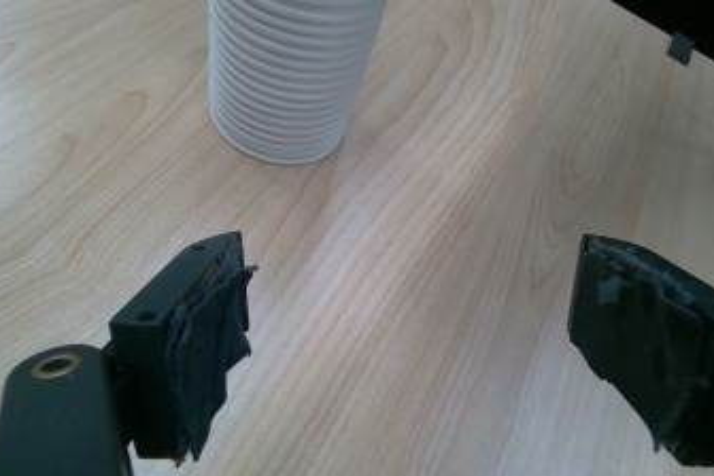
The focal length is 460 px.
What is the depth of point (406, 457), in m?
0.179
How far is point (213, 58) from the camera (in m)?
0.203
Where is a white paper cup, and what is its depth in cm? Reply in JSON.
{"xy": [290, 45], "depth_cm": 17.8}
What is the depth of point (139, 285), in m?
0.185
